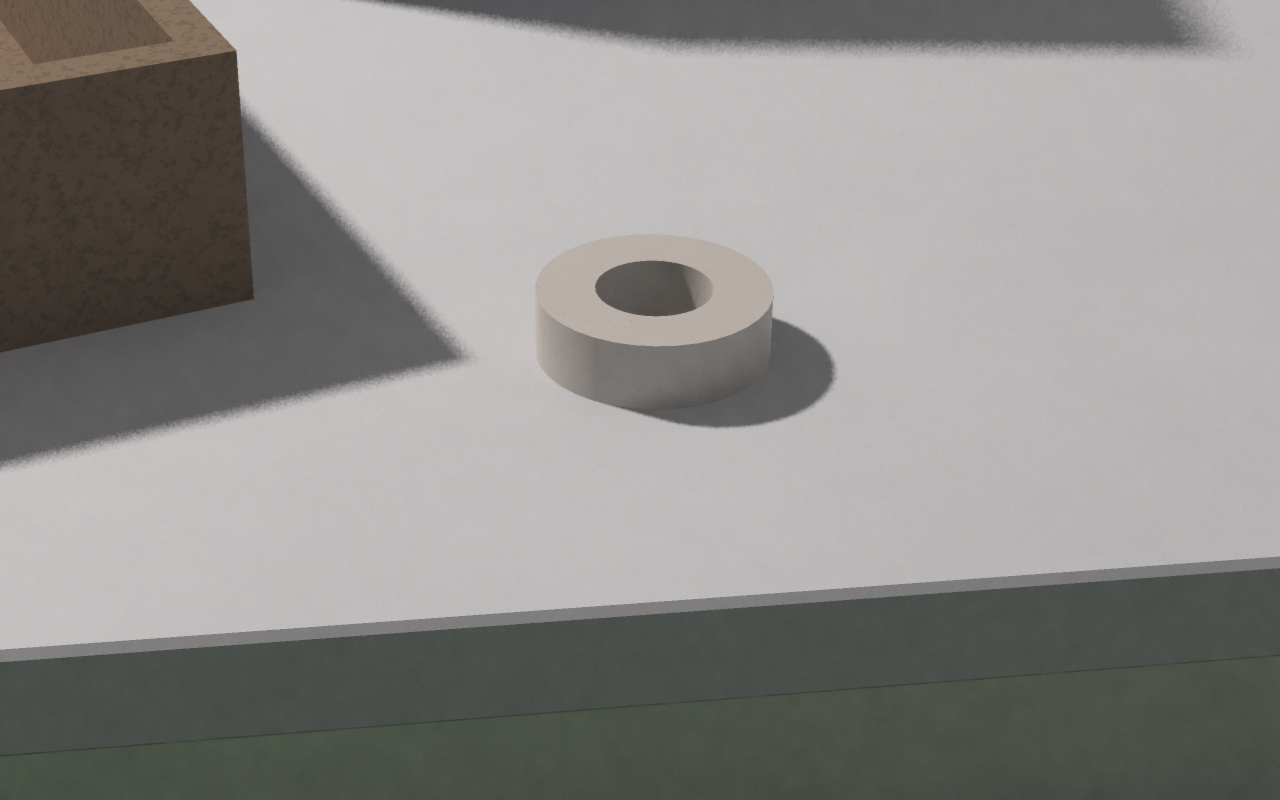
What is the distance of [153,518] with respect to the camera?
593mm

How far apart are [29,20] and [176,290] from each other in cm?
18.3

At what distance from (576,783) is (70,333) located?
1102 mm

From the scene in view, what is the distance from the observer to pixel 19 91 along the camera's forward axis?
0.630 meters

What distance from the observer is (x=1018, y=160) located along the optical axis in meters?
0.779

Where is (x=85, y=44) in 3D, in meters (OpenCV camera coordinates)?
(-0.170, -0.109, 0.750)

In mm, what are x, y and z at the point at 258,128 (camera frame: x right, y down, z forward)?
(-123, -87, 790)

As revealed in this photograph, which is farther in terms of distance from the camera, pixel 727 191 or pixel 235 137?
pixel 727 191

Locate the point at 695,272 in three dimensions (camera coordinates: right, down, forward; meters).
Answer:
(0.015, -0.035, 0.670)

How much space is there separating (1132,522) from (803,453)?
0.276ft

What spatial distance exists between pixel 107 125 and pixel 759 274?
178 millimetres

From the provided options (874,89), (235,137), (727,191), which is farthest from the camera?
(874,89)

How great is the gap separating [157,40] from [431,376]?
12.1 centimetres

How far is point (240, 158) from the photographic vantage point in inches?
26.29

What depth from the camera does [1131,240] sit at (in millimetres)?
732

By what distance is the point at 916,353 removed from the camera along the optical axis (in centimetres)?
67.0

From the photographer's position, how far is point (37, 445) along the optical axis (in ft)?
2.038

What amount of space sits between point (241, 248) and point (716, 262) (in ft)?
0.433

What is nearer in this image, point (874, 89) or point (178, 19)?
point (178, 19)

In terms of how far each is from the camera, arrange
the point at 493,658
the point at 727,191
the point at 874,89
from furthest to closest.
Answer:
the point at 874,89, the point at 727,191, the point at 493,658

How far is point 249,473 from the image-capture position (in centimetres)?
61.2

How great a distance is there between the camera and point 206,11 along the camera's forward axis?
876 millimetres
